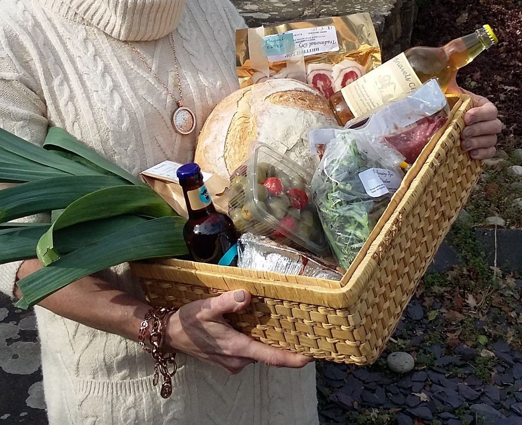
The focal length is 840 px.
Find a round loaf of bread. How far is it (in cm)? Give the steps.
Pixel: (263, 123)
Endpoints: (196, 148), (328, 102)
Size in pixels = √((328 - 196)² + (148 - 102)²) = 140 px
Physical size ≈ 18.7 cm
Distance from the camera = focal length × physical size / size in pixels = 840 × 18.7 / 140 = 112.2 cm
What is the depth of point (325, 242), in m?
1.053
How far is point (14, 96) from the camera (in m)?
1.056
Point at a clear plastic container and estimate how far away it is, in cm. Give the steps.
Pixel: (276, 201)
Endpoints: (246, 163), (319, 254)
Size in pixels = √((319 - 246)² + (254 - 163)²) = 117 px
Physical size ≈ 14.6 cm
Distance from the camera = focal length × physical size / size in pixels = 840 × 14.6 / 117 = 104.8 cm
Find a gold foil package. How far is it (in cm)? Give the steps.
Pixel: (309, 51)
Endpoints: (235, 57), (379, 47)
Size in pixels = √((379 - 235)² + (57 - 47)²) = 144 px
Physical size ≈ 21.2 cm
Distance from the camera = focal length × physical size / size in pixels = 840 × 21.2 / 144 = 123.7 cm
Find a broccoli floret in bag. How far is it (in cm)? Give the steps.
Pixel: (352, 189)
Endpoints: (339, 263), (365, 133)
Size in pixels = √((365 - 339)² + (263 - 133)²) = 133 px
Physical size ≈ 16.3 cm
Distance from the camera = focal length × physical size / size in pixels = 840 × 16.3 / 133 = 102.9 cm
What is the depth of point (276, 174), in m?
1.066
